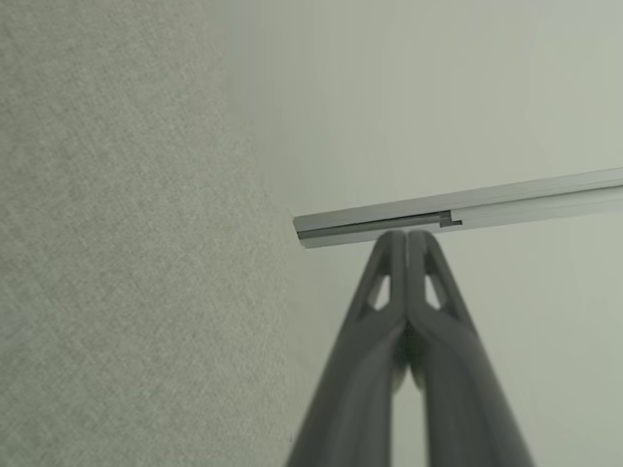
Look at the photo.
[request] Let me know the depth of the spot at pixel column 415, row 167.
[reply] about 27.3 inches
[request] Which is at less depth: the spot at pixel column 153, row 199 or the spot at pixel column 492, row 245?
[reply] the spot at pixel column 153, row 199
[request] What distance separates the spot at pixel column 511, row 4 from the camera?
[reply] about 22.0 inches
